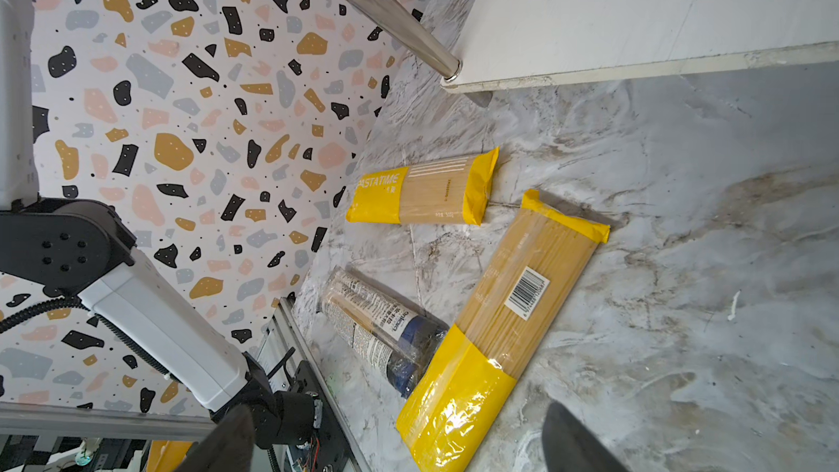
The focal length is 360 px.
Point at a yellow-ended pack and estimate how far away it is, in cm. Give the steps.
Location: (550, 241)
Endpoints: (421, 471), (566, 215)
Span in the image = sqrt((566 - 421)^2 + (471 - 215)^2) = 294 px
True span ≈ 25.6 cm
Depth = focal length * true span / span in the image = 360 * 25.6 / 294 = 31.3 cm
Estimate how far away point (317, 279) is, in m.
0.694
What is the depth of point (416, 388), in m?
0.374
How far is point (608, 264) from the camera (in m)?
0.296
